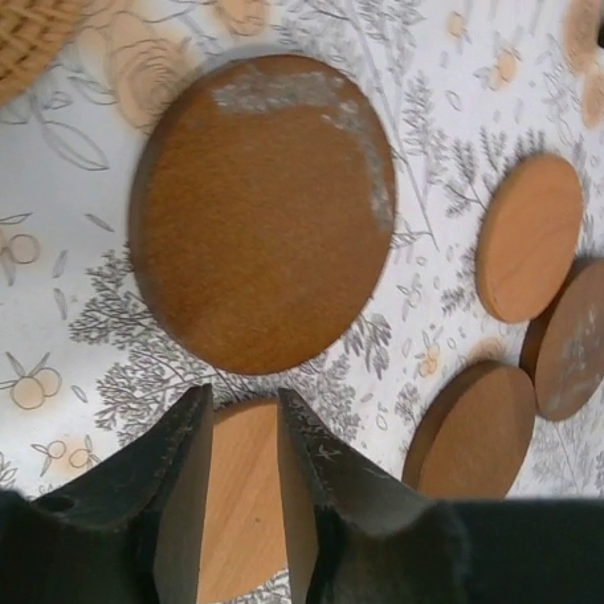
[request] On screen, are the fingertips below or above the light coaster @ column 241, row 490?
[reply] Above
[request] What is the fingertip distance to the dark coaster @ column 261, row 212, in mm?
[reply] 68 mm
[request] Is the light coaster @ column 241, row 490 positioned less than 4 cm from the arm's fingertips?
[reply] Nope
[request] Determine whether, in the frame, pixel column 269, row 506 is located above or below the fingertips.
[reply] Below
